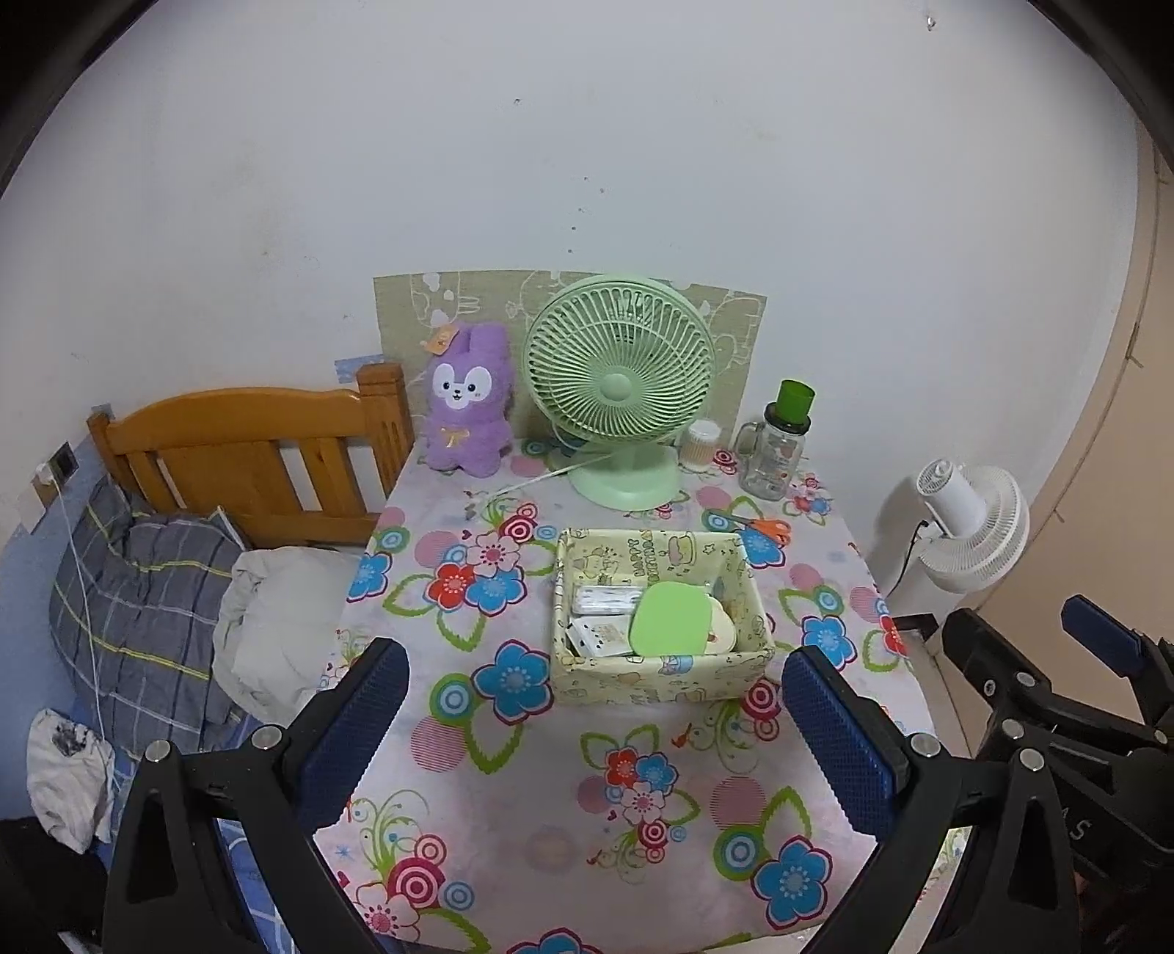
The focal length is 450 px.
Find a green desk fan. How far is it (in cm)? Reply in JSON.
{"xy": [617, 359], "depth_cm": 44.3}
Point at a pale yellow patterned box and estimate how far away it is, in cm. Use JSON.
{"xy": [642, 558], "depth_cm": 48.4}
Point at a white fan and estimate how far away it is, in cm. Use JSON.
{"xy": [976, 505], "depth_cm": 65.4}
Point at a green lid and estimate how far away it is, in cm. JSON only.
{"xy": [792, 402], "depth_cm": 57.3}
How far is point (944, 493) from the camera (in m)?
0.658
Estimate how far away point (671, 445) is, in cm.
77.2
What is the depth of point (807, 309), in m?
0.608
